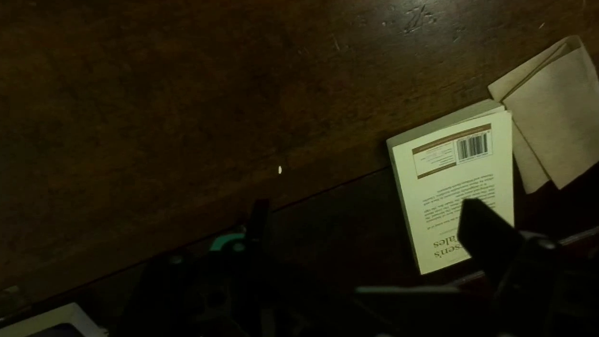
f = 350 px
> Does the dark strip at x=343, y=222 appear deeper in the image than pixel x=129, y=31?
yes
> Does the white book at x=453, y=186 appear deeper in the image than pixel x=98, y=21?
yes
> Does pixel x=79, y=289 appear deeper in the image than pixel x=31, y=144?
yes
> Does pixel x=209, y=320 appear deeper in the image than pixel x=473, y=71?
no
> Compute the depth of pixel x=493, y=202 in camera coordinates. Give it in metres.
0.417 m
